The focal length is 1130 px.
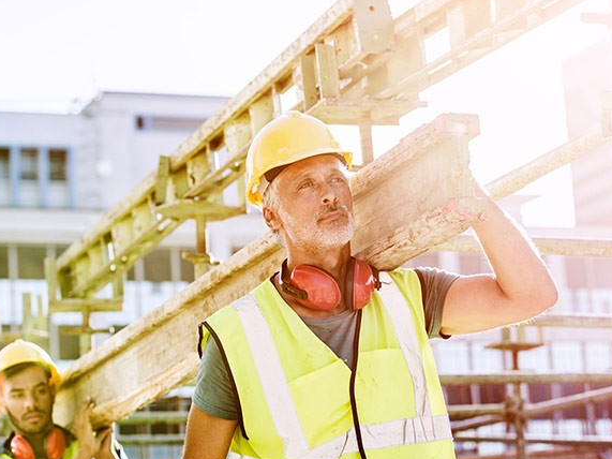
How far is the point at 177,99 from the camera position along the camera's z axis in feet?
112

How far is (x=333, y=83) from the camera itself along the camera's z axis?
217 inches

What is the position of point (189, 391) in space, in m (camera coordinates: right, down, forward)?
(-1.97, 2.74, 19.06)

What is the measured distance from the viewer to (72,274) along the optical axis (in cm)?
1121

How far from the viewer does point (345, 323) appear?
3572mm

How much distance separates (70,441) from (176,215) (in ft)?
8.25

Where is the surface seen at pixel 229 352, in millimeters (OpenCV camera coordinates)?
(-234, 377, 3466)

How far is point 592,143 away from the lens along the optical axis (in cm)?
435

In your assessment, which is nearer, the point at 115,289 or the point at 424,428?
the point at 424,428

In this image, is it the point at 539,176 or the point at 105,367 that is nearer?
the point at 539,176

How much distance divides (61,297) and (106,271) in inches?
47.1

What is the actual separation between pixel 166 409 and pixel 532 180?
2208cm

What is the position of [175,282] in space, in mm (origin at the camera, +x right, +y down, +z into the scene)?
(-3597, 1459, 30956)

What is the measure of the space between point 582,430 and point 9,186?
55.7 ft

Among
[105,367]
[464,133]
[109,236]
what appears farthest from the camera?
[109,236]

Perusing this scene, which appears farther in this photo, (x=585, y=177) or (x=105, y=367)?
(x=585, y=177)

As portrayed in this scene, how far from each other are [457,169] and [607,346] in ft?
106

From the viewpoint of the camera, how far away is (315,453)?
3.37 meters

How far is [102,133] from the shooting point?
108ft

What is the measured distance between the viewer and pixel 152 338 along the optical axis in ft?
17.3

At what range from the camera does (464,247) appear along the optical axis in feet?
16.9

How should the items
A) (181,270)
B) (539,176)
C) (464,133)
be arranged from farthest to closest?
(181,270), (539,176), (464,133)

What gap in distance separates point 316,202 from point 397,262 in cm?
35
